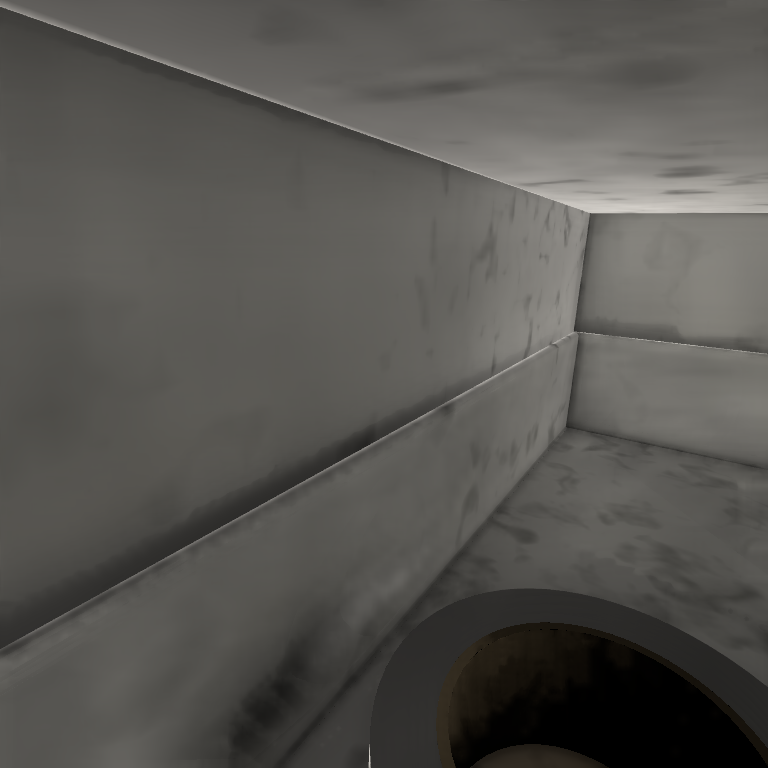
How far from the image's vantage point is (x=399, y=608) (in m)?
0.223

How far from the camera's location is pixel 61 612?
0.110m

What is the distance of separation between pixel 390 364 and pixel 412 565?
0.093 m

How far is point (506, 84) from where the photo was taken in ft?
0.333

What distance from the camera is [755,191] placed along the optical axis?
9.97 inches

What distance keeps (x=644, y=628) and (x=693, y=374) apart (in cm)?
32.1

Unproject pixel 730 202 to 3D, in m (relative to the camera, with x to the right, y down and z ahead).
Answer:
(0.216, -0.113, 0.309)

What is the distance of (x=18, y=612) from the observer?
0.335 feet

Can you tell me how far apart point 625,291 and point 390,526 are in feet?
1.286

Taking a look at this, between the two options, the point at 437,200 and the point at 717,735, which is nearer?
the point at 717,735

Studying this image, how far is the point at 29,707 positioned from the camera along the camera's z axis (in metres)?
0.090

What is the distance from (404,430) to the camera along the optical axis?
20.2cm

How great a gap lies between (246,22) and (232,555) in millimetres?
113

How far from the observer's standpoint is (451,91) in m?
0.107

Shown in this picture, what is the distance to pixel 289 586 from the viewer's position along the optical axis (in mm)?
150

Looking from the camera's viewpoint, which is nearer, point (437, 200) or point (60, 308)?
point (60, 308)

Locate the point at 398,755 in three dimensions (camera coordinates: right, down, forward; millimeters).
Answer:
(3, 88, 118)

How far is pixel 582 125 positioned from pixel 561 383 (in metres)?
0.322

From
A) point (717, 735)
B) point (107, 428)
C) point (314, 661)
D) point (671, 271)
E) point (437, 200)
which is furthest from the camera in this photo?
point (671, 271)

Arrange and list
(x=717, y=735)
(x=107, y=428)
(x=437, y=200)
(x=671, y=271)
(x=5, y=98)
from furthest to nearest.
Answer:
(x=671, y=271), (x=437, y=200), (x=717, y=735), (x=107, y=428), (x=5, y=98)

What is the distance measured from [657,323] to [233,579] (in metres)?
0.468

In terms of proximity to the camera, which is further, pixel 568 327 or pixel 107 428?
pixel 568 327

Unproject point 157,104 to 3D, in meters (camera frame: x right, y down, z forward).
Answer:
(-0.049, -0.061, 0.108)
